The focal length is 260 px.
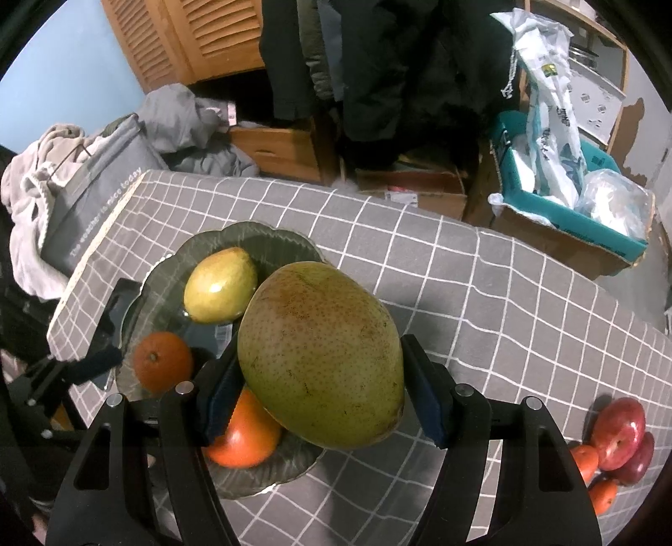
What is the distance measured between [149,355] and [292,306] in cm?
18.4

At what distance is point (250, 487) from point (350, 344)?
0.14 meters

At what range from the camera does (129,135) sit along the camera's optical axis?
1.132 feet

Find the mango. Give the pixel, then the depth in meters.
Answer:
[318,353], 0.078 meters

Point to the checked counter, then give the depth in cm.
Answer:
(482,294), 18.9 cm

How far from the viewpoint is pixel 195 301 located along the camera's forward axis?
20.7 cm

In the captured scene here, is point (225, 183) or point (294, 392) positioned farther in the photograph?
point (225, 183)

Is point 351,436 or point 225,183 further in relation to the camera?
point 225,183

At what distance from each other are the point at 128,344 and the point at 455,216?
2.142 ft

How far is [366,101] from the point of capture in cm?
35.4

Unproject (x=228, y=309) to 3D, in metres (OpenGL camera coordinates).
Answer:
(-0.084, -0.032, -0.212)

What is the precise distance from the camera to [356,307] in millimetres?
89

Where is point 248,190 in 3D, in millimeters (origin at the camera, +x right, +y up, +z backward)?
(-97, 102, -307)

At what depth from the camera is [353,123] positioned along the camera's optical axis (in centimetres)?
39.9

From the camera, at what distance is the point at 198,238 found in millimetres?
242

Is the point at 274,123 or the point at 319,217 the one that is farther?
the point at 274,123

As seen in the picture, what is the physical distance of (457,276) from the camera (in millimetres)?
204

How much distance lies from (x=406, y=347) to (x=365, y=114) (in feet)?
1.34

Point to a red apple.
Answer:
[621,432]

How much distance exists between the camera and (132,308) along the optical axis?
219mm
